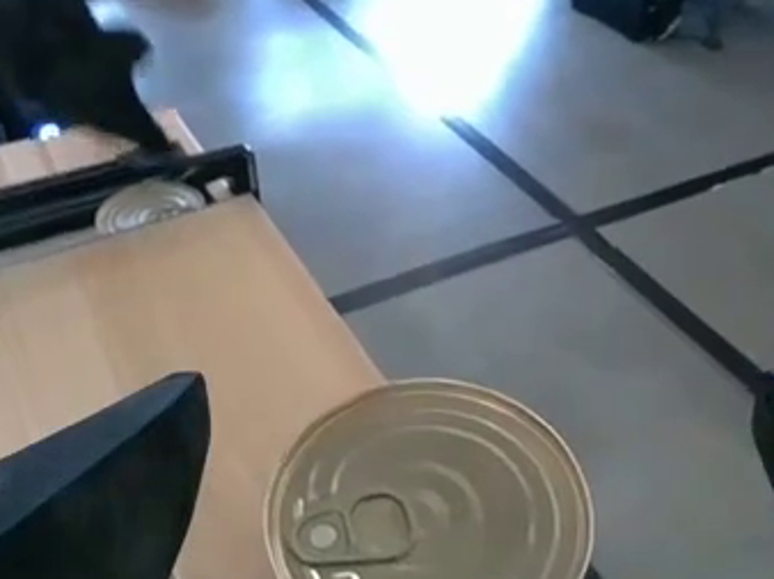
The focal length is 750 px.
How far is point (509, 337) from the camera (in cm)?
176.8
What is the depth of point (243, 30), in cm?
310.8
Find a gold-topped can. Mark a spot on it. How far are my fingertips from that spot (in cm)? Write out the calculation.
Where the fingertips would meet: at (498, 413), depth ≈ 10.9 cm
Gold-topped can: at (429, 506), depth ≈ 20.5 cm
Ahead = object depth - fingertip depth = 20.5 - 10.9 = 9.6 cm
Right of the fingertips ≈ -1.0 cm
Down from the fingertips ≈ 4.2 cm
Distance = √(ahead² + right² + down²) = √(9.6² + (-1.0)² + 4.2²) = 10.5 cm
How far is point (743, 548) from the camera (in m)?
1.361
